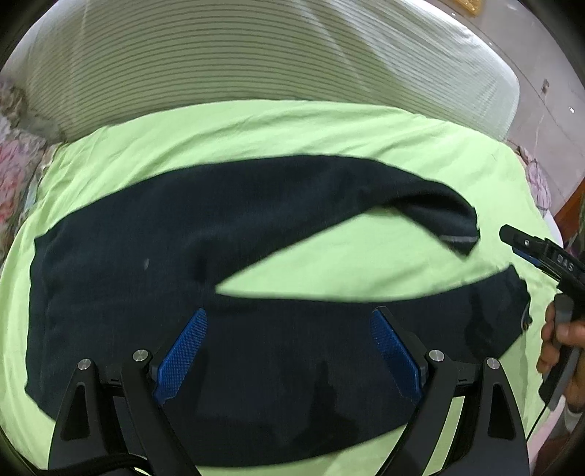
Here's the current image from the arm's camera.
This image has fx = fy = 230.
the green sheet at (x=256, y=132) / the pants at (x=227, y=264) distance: 9.2 in.
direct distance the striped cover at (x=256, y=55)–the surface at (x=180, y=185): 11.0 in.
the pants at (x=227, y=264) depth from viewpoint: 8.9 in.
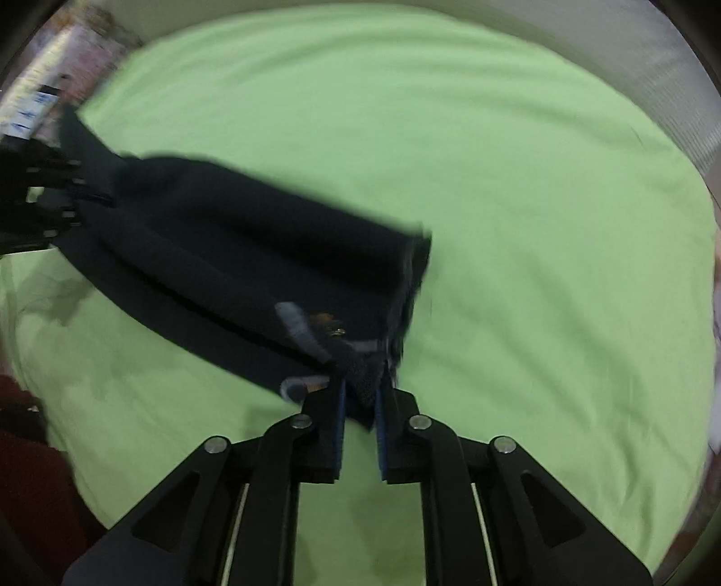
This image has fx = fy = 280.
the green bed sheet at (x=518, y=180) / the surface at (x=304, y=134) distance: 6.1 in.
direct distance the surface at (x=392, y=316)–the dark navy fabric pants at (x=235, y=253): 3.6 in.
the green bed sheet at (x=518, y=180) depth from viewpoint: 5.7 in.
